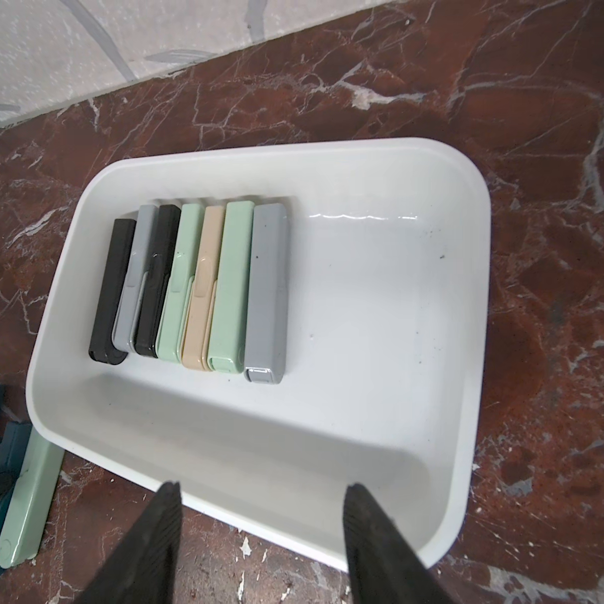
Is the white storage box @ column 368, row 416 on the gripper's right or left side? Reply in plain English.
Right!
Tool tip moves 8 centimetres along its heading. Still short of the white storage box afterwards? (yes/no)
yes
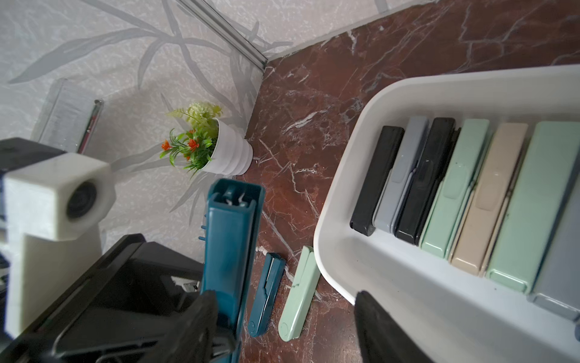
Is the white storage box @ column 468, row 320 on the gripper's right or left side? Reply in plain English.
Right!
Tool tip moves 4 centimetres along its heading. Still short of the white storage box afterwards? (yes/no)
yes
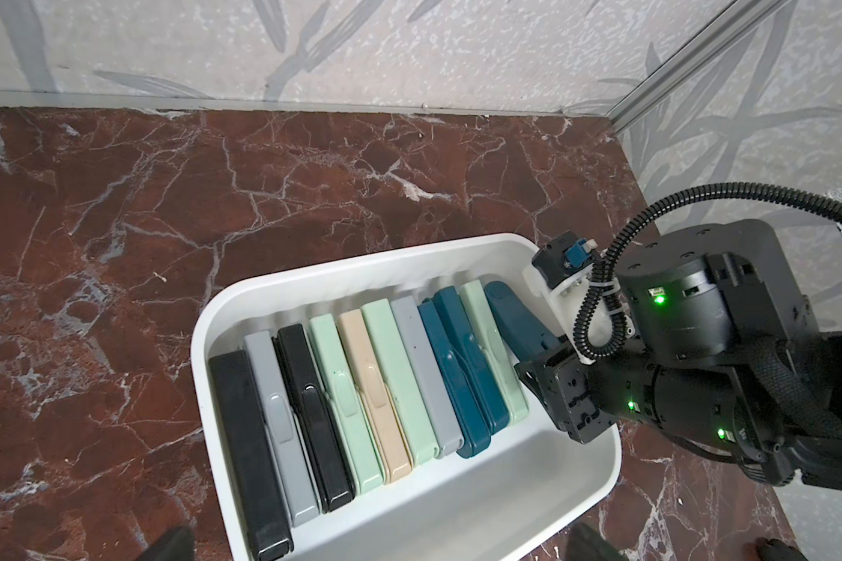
Is the white storage box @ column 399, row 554 on the gripper's right or left side? Reply in plain English.
Right!
Tool tip moves 8.2 centimetres along its heading. Still short of the white storage box afterwards? (yes/no)
yes
